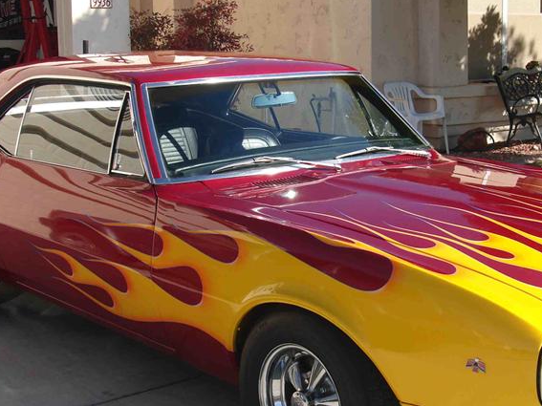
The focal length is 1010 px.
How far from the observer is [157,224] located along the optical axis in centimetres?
428

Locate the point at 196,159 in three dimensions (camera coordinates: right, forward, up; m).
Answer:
(-0.34, 4.57, 0.20)

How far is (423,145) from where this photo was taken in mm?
5284

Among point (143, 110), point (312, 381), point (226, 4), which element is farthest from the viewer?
point (226, 4)

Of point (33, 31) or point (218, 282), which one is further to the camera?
point (33, 31)

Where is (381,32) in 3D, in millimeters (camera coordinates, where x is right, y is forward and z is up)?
(1321, 11971, 2026)

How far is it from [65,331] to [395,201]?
8.15 feet

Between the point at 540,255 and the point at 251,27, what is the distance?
1007cm

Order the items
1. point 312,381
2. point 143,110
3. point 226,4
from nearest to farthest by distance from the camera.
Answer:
point 312,381 → point 143,110 → point 226,4

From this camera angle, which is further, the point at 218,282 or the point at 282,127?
the point at 282,127

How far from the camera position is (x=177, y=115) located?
15.4 feet

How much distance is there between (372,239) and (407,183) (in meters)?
0.92

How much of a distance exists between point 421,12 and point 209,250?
8882 mm

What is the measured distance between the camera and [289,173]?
4.57m

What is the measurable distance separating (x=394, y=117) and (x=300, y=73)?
0.58 m

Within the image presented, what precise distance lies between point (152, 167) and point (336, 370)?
1.40m

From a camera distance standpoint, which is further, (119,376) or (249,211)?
(119,376)

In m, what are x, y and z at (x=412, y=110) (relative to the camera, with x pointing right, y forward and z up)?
(1.68, 11.91, 1.10)

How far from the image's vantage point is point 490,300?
3.20m

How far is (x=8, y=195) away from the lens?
5.25 metres

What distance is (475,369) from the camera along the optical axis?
3.21m

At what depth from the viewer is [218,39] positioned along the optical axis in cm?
1200

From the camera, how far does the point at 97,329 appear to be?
5.86 m
